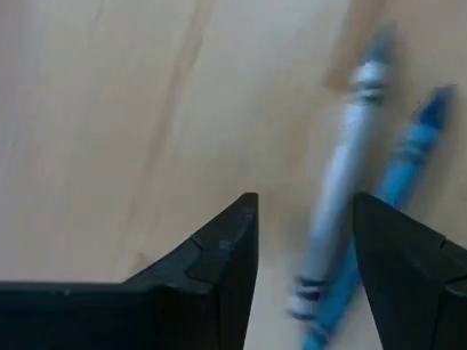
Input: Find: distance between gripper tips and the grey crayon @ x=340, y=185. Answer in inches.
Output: about 0.5 inches
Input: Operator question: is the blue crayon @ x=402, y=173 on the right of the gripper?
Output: yes
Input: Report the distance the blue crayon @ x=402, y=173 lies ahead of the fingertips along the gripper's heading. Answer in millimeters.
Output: about 6 millimeters
